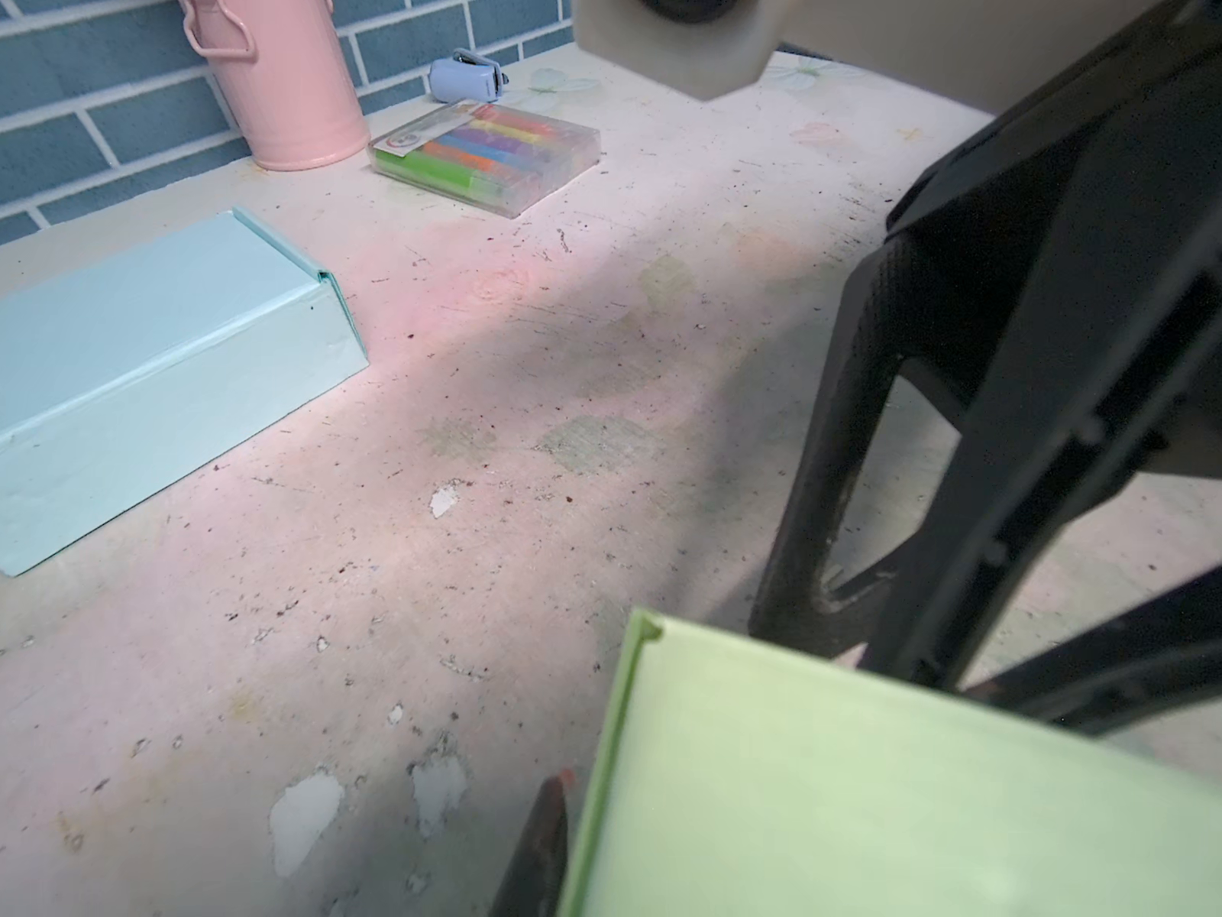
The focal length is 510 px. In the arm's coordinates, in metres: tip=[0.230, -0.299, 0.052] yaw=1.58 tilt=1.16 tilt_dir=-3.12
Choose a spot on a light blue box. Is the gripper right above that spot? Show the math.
Light blue box: at (69, 396)
Spot straight below the gripper: (598, 844)
Error right in the picture ~ -0.182 m
Error up in the picture ~ 0.124 m
Picture right, in the arm's axes = (cos(yaw), sin(yaw)) = (cos(1.58), sin(1.58)) = (-0.009, 1.000)
Picture up, in the arm's axes = (-sin(yaw), cos(yaw)) = (-1.000, -0.009)
Move = error right * picture right + error up * picture up = -0.182 * (-0.009, 1.000) + 0.124 * (-1.000, -0.009) = (-0.122, -0.183) m
New position = tip + move = (0.230, -0.299) + (-0.122, -0.183) = (0.108, -0.482) m
Length of the move = sqrt((-0.122)**2 + (-0.183)**2) = 0.220 m
Lined up (within 0.02 m)? 0.220 >= 0.02, so no
